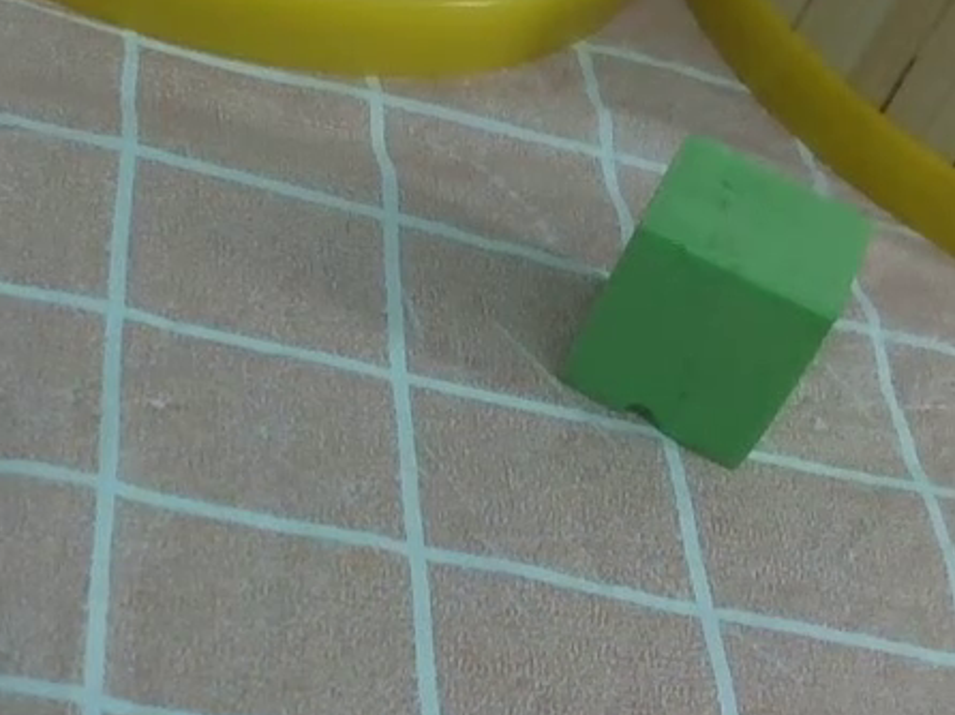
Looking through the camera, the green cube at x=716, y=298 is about 12.1 inches away.
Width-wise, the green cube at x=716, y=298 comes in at 1.4 inches.
